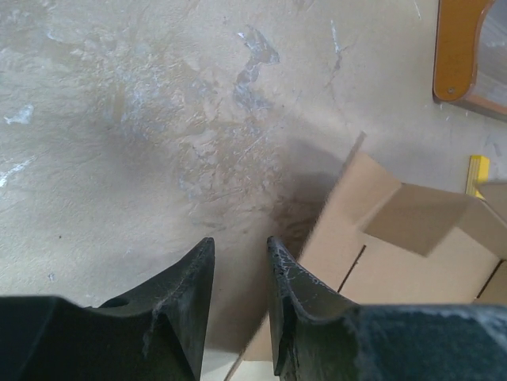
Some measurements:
Question: If a pan meant to centre the cardboard at pixel x=391, y=241 went the right way but far too far, which edge of the view would the cardboard at pixel x=391, y=241 drift toward, right or left?
Answer: Left.

Question: If the cardboard at pixel x=391, y=241 were dragged vertically to the bottom of the photo, would the bottom-right quarter contain it?
Answer: Yes.

